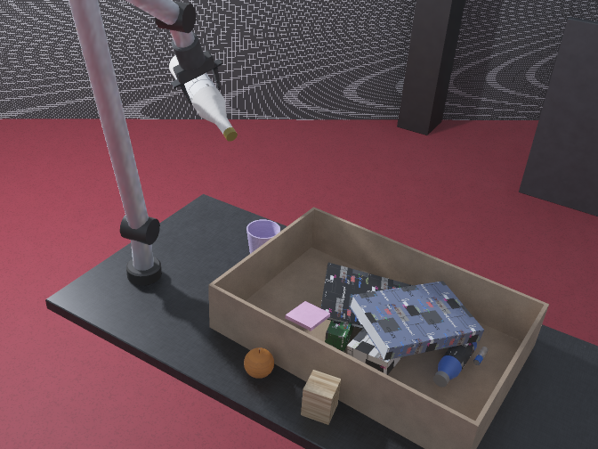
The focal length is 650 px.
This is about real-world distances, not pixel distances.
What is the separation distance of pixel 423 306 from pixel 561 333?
14.00 inches

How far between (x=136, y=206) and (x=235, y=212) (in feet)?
1.462

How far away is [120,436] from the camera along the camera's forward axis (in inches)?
81.13

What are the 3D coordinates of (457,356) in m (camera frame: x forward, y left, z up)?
(1.328, -0.326, -0.271)

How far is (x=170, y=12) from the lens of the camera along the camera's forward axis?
4.427ft

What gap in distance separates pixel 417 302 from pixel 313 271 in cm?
31.9

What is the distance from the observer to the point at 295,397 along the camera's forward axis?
1.274 m

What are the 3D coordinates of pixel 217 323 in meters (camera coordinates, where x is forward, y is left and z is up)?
(1.403, 0.177, -0.216)

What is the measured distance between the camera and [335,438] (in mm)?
1198

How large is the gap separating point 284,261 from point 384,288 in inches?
10.39

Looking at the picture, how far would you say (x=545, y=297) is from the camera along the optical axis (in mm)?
2773

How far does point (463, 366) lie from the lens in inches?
52.42

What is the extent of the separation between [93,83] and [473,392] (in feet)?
3.132

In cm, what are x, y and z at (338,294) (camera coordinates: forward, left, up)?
(144.0, -8.8, -15.6)

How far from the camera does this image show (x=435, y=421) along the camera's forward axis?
3.755 ft

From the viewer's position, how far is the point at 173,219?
177.2cm

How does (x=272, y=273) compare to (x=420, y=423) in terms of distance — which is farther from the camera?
(x=272, y=273)

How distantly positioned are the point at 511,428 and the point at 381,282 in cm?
42.0

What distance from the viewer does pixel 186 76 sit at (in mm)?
1538

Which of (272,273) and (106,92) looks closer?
(106,92)
